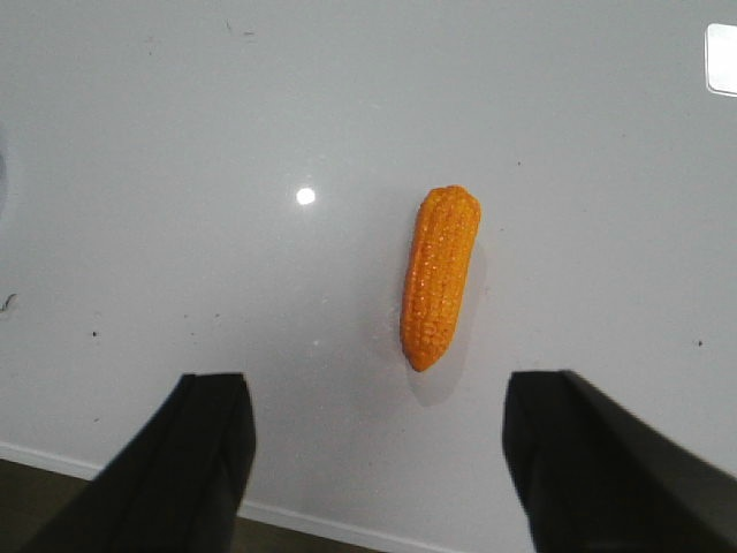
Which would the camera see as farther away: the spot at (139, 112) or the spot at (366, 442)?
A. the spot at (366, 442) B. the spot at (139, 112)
B.

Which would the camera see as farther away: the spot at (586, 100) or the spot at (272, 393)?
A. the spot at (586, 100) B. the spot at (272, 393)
A.

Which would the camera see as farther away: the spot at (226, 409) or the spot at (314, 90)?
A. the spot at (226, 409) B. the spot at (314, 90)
B.

